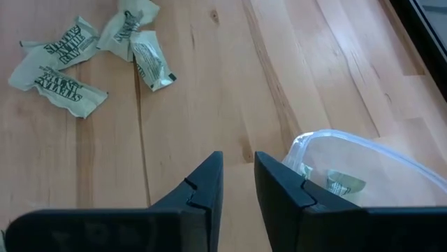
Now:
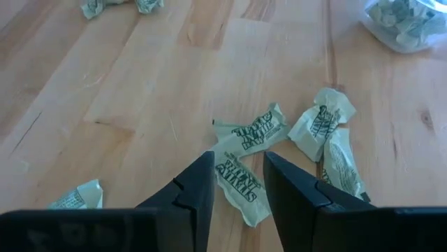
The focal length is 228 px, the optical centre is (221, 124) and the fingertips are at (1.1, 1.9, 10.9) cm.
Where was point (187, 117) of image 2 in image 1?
out of view
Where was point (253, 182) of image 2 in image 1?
[73, 84]
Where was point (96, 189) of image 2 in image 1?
out of view
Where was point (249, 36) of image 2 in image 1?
out of view
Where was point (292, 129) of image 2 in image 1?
[101, 39]
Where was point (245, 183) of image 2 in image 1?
[68, 88]
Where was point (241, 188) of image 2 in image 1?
[66, 93]
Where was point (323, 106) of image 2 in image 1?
[126, 11]
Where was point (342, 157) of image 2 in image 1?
[148, 52]
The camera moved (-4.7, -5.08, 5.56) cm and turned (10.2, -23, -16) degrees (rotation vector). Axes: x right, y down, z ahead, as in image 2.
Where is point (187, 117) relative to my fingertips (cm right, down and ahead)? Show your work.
In image 1: out of view, so can't triangulate
Estimated depth: about 17.3 cm
Right of the camera = (x - centre x) * depth / focal length = (187 - 221) * 17.3 / 228 = -2.6 cm
Down from the camera = (y - centre y) * depth / focal length = (117 - 124) * 17.3 / 228 = -0.5 cm
From the fingertips = (right, down, depth) - fingertips = (-2.6, -0.5, 17.3) - (1.1, 1.9, 10.9) = (-3.7, -2.4, 6.4) cm
Would the fingertips close on that exact spot? no
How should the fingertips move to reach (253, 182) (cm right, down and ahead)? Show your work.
In image 1: (73, 84)
Lens distortion: small
Without the rotation = (73, 84) rotated by (-10.2, 23, 16) degrees = (190, 106)
Parallax in y = 106 - 182 = -76 px
Pixels from centre = 106 - 124 = -18 px
Depth = (focal length * move down - pixels from centre * move ahead) / parallax = (228 * (-5.08) - (-18) * 5.56) / (-76) = (-1158.24 - (-100.08)) / (-76) = -1058.16 / (-76) = 13.9 cm
Right of the camera = (x - centre x) * depth / focal length = (253 - 221) * 13.9 / 228 = 2.0 cm
Down from the camera = (y - centre y) * depth / focal length = (182 - 124) * 13.9 / 228 = 3.5 cm
From the fingertips = (right, down, depth) - fingertips = (2.0, 3.5, 13.9) - (1.1, 1.9, 10.9) = (0.9, 1.6, 3.0) cm
Would the fingertips close on that exact spot? no
